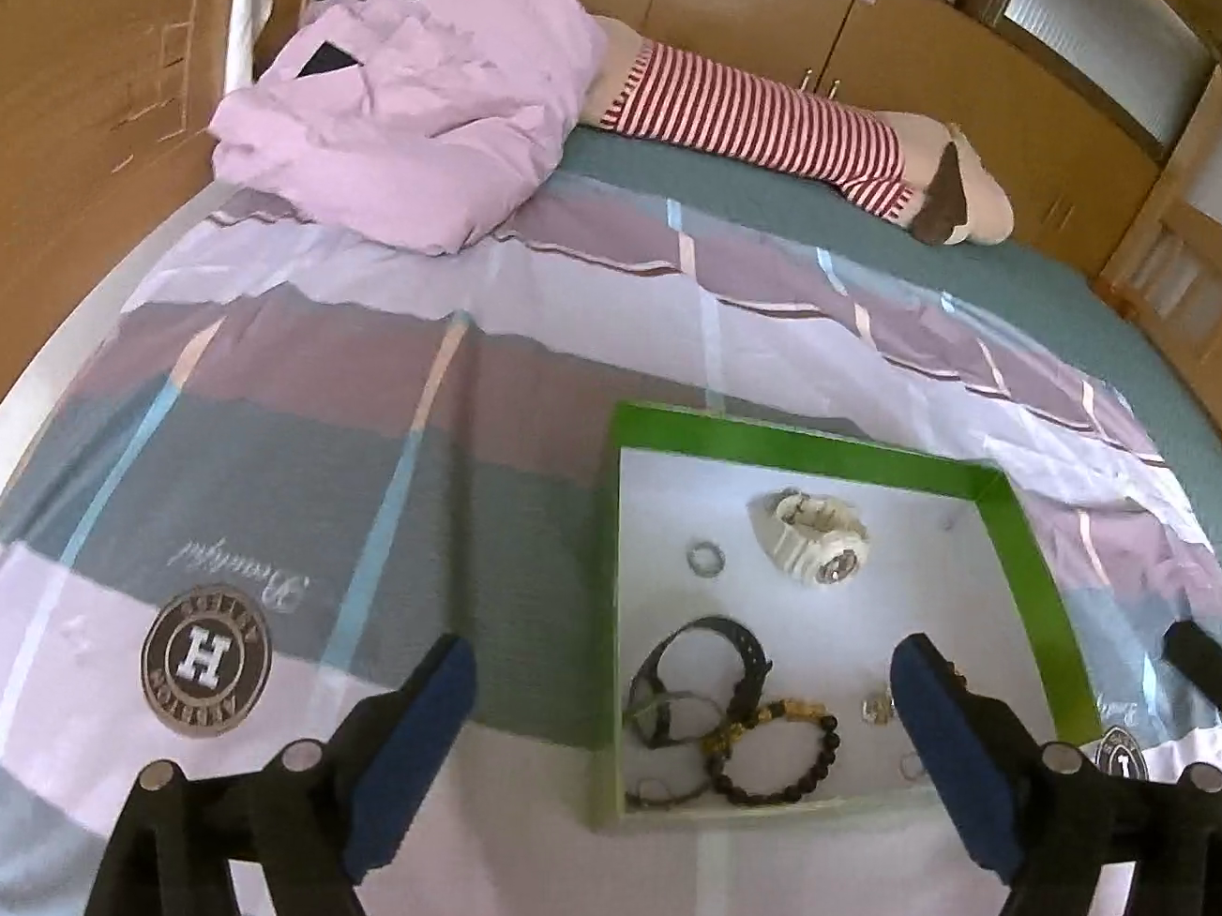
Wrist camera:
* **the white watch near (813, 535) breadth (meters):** 0.063
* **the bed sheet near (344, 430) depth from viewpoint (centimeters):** 31.0
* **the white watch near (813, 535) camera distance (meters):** 0.320
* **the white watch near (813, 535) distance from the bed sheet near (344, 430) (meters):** 0.288
